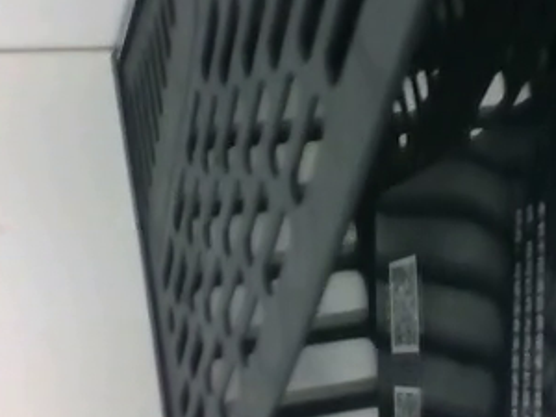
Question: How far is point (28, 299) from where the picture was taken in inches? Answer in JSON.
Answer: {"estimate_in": 15.2}

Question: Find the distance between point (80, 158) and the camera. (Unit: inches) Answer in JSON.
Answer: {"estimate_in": 16.0}

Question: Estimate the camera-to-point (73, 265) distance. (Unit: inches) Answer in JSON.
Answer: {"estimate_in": 15.5}

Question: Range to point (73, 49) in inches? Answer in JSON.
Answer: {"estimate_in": 16.5}

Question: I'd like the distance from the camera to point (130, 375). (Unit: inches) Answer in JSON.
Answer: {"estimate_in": 15.3}

